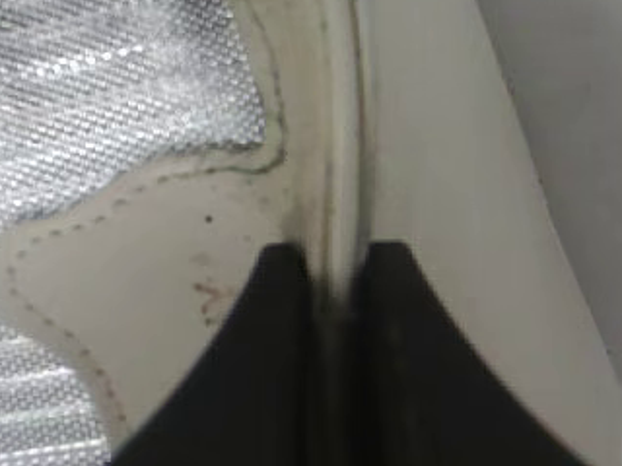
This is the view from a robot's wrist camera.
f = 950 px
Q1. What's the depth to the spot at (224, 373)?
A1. Roughly 89mm

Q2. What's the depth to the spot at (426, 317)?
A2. Roughly 98mm

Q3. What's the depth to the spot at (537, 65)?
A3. Roughly 238mm

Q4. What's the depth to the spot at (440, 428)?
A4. Roughly 80mm

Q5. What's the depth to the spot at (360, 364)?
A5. Roughly 107mm

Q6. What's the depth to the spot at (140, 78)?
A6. Roughly 198mm

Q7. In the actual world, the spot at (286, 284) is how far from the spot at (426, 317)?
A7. Roughly 16mm

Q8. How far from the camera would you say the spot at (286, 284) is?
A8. Roughly 105mm

